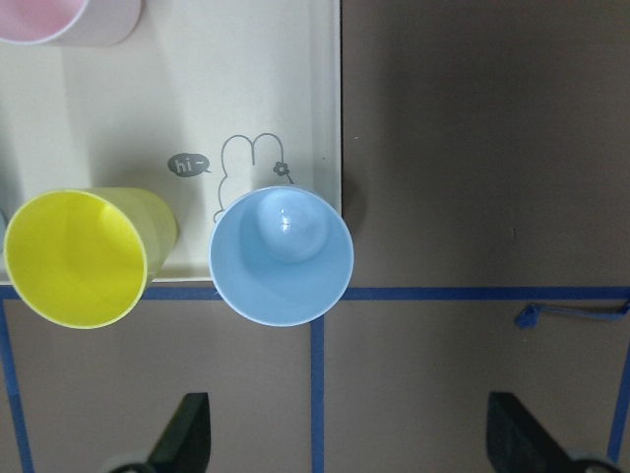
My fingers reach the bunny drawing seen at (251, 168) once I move 5.9 centimeters to the left, 8.8 centimeters up and 16.2 centimeters forward.
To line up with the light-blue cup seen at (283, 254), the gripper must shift left.
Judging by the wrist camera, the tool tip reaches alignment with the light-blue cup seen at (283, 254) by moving up.
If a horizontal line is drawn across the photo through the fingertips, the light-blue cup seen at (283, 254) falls above it.
